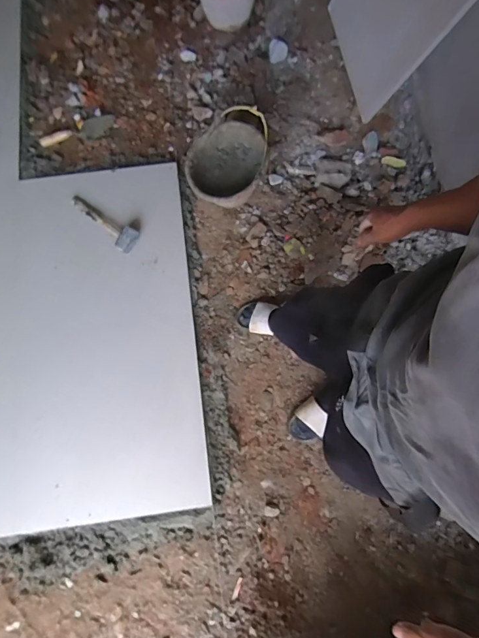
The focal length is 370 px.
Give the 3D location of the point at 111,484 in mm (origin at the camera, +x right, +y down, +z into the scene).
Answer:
(-415, 531, 1254)

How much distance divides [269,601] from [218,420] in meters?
0.534

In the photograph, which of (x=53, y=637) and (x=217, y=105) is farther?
(x=217, y=105)

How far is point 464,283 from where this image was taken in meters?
0.250

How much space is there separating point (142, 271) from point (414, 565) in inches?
49.82

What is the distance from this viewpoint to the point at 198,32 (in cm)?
152.5

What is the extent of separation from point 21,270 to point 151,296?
0.476m

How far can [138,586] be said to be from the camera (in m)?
1.185

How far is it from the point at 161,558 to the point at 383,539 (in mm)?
684

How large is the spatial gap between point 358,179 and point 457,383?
1311 mm

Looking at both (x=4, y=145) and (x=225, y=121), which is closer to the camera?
(x=225, y=121)

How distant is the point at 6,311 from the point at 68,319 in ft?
0.703

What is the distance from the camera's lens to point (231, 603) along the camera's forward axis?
1.177m

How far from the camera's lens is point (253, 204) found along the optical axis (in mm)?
1362

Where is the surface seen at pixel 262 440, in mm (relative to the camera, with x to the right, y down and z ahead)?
(75, 392, 1253)

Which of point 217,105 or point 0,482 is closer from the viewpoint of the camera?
point 0,482

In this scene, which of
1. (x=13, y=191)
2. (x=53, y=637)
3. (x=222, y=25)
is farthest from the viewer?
(x=222, y=25)

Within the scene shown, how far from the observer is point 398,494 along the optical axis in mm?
539

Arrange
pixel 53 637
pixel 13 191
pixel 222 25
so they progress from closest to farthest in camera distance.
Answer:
pixel 53 637 < pixel 13 191 < pixel 222 25

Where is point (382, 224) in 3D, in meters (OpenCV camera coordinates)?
(0.229, -0.153, 0.584)

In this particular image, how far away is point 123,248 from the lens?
1283mm

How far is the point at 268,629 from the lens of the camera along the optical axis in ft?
3.799

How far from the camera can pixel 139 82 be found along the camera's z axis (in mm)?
1506
